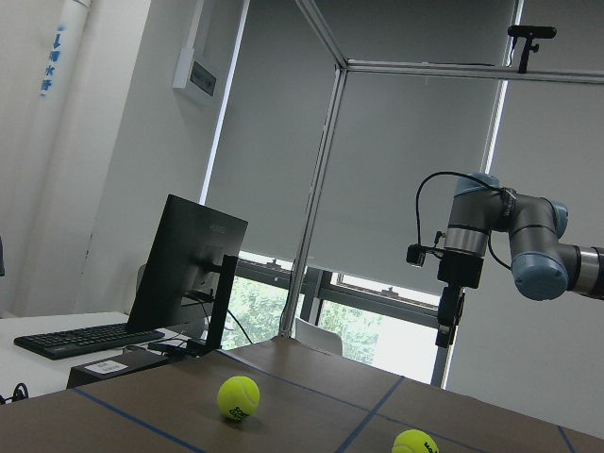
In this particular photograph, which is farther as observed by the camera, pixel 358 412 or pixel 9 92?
pixel 9 92

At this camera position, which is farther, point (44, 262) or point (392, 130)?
point (392, 130)

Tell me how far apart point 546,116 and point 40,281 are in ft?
9.02

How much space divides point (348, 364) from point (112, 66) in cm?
192.9

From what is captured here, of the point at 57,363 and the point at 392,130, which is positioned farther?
the point at 392,130

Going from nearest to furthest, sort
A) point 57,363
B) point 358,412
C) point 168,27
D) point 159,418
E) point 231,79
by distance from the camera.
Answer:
1. point 159,418
2. point 358,412
3. point 57,363
4. point 168,27
5. point 231,79

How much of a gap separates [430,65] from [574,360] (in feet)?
5.25

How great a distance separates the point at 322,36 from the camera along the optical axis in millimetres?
1297

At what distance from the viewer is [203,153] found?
2896 mm

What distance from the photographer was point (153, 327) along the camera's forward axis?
1.04 metres

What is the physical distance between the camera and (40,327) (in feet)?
4.05

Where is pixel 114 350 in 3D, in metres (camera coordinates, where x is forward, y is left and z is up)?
(1.188, 0.509, -0.332)

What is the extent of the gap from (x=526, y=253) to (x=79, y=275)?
2078 millimetres

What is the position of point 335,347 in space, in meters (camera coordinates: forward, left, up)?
(2.047, -0.156, -0.558)

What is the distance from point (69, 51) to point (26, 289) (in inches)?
49.45

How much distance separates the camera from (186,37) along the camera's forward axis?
2.56 metres

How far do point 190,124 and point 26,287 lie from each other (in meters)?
1.29

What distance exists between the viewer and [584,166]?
7.152 feet

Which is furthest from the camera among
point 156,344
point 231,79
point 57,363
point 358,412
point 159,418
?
point 231,79

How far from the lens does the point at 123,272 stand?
2413 millimetres

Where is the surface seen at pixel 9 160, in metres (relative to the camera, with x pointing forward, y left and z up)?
(2.178, 1.458, 0.337)

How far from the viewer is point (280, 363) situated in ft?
3.59

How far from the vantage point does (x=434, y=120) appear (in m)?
2.52
